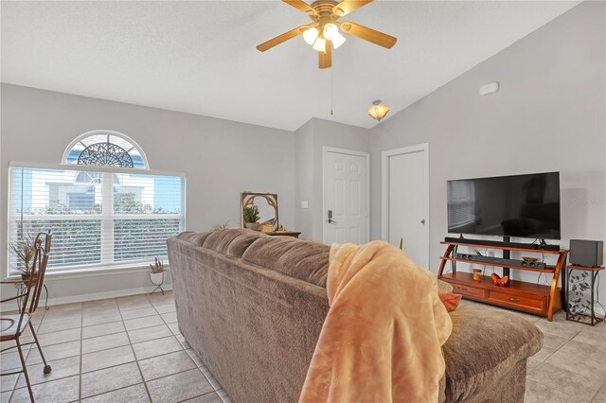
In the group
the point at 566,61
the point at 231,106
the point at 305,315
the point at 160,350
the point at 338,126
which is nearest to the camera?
the point at 305,315

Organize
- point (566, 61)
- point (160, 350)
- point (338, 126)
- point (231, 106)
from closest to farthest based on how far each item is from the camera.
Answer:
point (160, 350) < point (566, 61) < point (231, 106) < point (338, 126)

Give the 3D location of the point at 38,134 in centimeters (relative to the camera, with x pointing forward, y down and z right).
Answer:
(356, -73, -291)

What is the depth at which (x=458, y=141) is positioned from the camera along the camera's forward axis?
4.39m

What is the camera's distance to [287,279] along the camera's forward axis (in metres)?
1.15

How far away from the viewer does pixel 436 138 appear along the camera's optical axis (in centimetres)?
464

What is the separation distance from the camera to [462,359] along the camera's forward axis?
91cm

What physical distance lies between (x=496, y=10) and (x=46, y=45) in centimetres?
427

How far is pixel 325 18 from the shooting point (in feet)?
7.93

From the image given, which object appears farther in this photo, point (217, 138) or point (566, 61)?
point (217, 138)

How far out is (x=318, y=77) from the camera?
4.01 m

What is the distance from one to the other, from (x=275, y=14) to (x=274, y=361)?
2.84 m

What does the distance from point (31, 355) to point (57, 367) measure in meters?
0.38

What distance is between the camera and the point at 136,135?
13.5 ft

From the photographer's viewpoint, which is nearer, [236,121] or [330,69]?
[330,69]

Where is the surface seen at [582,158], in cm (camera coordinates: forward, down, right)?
(334, -45, 289)

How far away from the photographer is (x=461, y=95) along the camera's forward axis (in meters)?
4.33

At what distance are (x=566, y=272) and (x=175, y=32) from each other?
4.54m

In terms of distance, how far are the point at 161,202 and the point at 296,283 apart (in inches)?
146

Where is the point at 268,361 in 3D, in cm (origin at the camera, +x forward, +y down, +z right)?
(130, 64, -14)

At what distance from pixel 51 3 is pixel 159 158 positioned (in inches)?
78.3

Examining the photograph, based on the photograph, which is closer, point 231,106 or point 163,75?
point 163,75

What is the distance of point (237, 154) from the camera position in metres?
4.87
